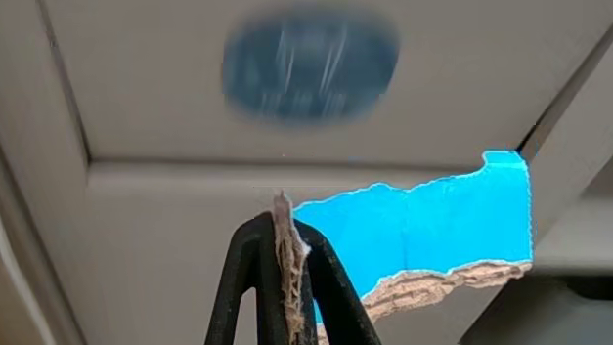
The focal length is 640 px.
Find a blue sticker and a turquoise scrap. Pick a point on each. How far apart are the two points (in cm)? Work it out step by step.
Blue sticker: at (312, 54), depth ≈ 35.7 cm
Turquoise scrap: at (442, 225), depth ≈ 13.5 cm
Gap in the image plane ≈ 11.1 cm
Depth gap = 35.7 - 13.5 = 22.2 cm
Distance = sqrt(gap in the image plane^2 + depth gap^2) = sqrt(11.1^2 + 22.2^2) = 24.8 cm
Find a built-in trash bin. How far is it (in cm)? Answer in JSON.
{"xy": [568, 329], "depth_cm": 70.5}
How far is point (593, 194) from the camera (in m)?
0.567
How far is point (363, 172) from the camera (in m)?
0.447
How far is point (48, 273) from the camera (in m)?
0.557
